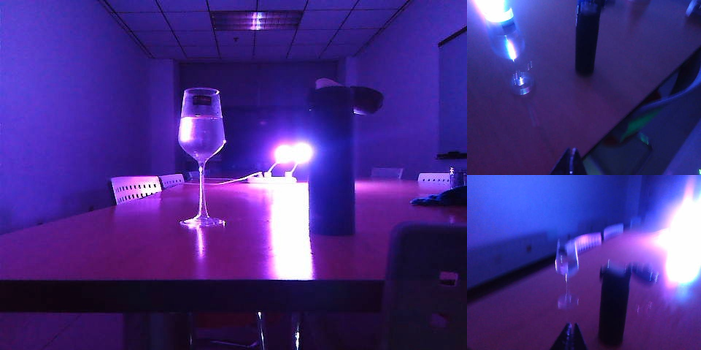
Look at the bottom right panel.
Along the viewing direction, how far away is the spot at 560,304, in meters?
Approximately 0.58 m.

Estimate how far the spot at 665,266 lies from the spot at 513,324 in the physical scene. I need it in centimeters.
Approximately 71 cm.

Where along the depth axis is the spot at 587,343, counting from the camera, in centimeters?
Approximately 42 cm.

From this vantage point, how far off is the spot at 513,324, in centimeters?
Approximately 50 cm.

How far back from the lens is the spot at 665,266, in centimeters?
Approximately 83 cm.

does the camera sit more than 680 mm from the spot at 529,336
Nope.

